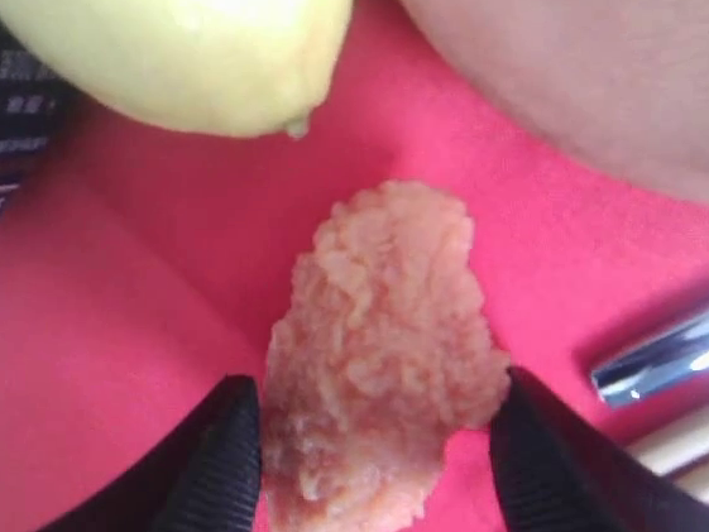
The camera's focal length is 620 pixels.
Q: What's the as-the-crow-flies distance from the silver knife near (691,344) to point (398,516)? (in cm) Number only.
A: 6.3
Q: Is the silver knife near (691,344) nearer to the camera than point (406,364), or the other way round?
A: point (406,364)
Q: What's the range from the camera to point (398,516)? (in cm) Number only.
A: 10.7
